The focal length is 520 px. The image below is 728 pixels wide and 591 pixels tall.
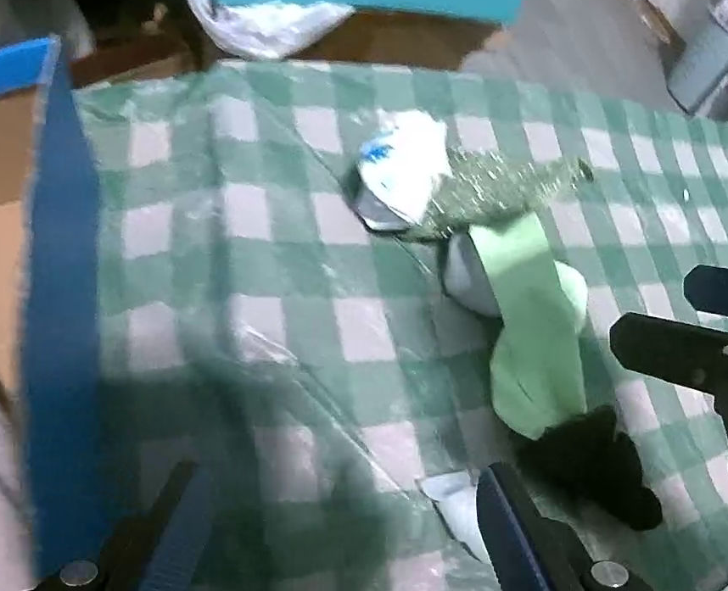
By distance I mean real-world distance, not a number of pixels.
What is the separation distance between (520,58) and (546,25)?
0.254 metres

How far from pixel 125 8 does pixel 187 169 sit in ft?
2.147

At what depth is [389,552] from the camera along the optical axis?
222mm

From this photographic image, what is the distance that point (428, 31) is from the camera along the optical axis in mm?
566

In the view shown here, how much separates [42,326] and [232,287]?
11.6cm

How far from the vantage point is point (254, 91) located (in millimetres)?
317

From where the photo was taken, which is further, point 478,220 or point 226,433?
point 478,220

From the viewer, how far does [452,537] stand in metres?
0.236

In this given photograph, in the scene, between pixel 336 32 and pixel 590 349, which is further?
pixel 336 32

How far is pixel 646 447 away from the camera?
0.953 ft

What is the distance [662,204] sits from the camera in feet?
1.305

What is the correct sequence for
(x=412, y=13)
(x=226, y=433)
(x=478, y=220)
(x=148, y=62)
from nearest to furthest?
(x=226, y=433)
(x=478, y=220)
(x=412, y=13)
(x=148, y=62)

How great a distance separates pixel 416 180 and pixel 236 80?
0.140 meters

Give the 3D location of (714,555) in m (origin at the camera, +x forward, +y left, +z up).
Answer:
(0.243, -0.226, -0.158)

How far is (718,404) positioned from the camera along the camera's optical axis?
110mm

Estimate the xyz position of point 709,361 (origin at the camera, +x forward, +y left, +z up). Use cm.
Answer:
(11.7, -9.3, -1.6)

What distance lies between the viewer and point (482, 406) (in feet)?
0.916

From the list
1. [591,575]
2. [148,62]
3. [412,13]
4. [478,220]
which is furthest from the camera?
[148,62]

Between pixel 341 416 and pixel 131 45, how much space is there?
2.192 ft

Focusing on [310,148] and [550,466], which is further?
[310,148]

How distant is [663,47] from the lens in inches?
53.72

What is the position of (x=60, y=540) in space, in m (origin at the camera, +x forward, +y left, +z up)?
(0.122, 0.090, -0.071)

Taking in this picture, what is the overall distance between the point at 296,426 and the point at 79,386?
10.0 centimetres
